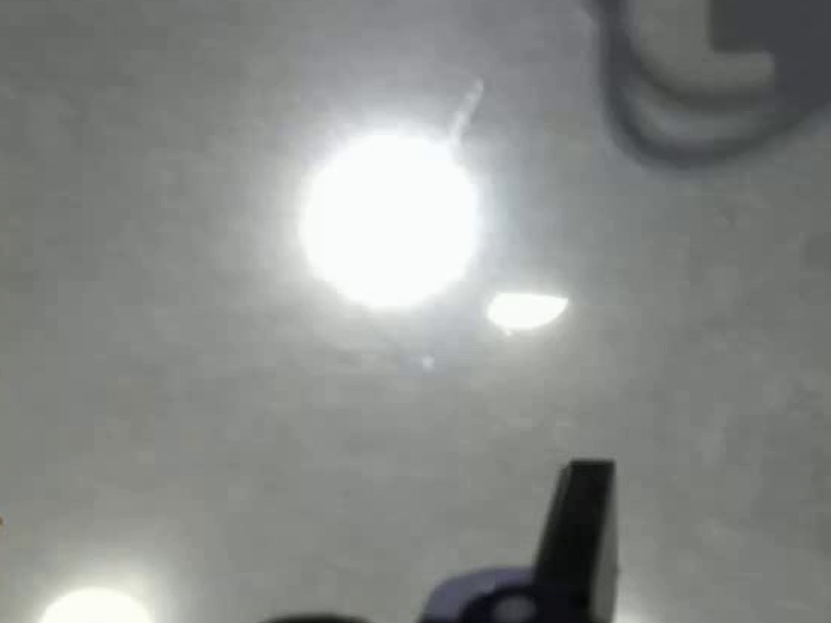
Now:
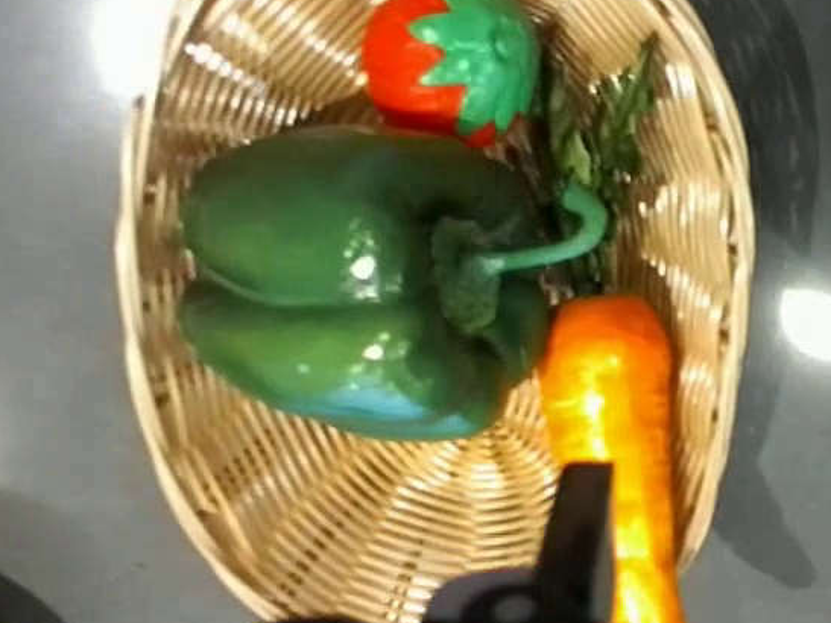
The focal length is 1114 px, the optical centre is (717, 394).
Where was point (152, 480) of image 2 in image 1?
out of view
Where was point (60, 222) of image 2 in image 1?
[811, 589]
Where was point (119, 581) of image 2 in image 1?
out of view
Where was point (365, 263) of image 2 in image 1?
out of view
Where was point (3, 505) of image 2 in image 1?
out of view
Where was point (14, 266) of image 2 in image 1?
out of view
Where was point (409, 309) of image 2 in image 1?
out of view
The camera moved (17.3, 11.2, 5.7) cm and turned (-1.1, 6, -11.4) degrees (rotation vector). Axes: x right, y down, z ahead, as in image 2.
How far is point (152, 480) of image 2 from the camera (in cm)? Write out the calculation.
Same point in image 1: out of view, so can't triangulate
Depth: about 36.5 cm
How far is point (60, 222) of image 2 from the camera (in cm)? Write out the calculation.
Same point in image 1: (811, 589)
Lens distortion: small
With the camera's turn undone = (811, 589) rotated by (1.1, -6, 11.4) degrees = (657, 570)
Parallax in x = 657 - 60 = 597 px
Pixels from centre = 657 - 717 = -60 px
Depth = (focal length * move right - pixels from centre * move ahead) / parallax = (1114 * 17.3 - (-60) * 5.7) / 597 = (19272.2 - (-342)) / 597 = 19614.2 / 597 = 32.9 cm
